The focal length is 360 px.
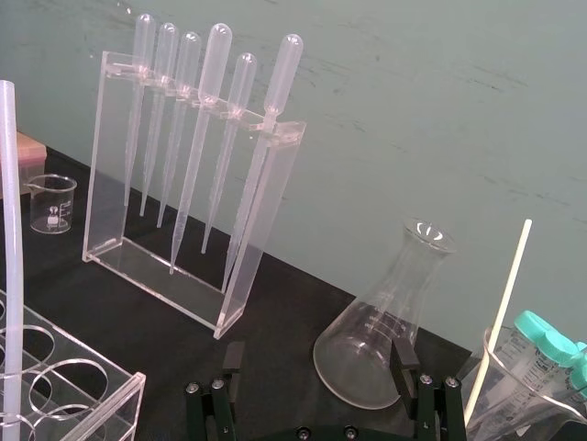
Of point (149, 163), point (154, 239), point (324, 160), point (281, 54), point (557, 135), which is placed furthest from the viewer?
point (324, 160)

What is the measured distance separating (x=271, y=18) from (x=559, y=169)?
526mm

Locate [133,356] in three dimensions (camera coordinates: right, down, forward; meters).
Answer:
(-0.121, 0.096, 0.266)

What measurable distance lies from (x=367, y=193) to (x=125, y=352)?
1.614ft

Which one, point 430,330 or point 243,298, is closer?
point 243,298

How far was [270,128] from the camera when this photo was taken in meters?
0.252

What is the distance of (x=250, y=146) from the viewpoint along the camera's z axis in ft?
2.275

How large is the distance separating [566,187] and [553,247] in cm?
9.9

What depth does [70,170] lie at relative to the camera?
0.483 m

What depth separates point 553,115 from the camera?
529 mm

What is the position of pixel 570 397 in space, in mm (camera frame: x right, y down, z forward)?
(175, 110, 230)

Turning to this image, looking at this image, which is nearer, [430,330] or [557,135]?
[557,135]

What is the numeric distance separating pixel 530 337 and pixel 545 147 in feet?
1.348

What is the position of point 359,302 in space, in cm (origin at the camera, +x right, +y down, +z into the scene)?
(5.1, 6.2, 29.4)

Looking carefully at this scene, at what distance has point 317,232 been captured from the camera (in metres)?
0.716

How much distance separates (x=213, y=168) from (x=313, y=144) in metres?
0.204

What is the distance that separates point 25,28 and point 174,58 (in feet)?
2.638

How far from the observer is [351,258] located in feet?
2.325

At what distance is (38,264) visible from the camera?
31.7cm

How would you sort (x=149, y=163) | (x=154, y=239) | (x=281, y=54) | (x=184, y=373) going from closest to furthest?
(x=281, y=54) → (x=184, y=373) → (x=149, y=163) → (x=154, y=239)

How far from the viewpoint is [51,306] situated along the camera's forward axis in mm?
282

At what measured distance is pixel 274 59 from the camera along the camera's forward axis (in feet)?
2.092
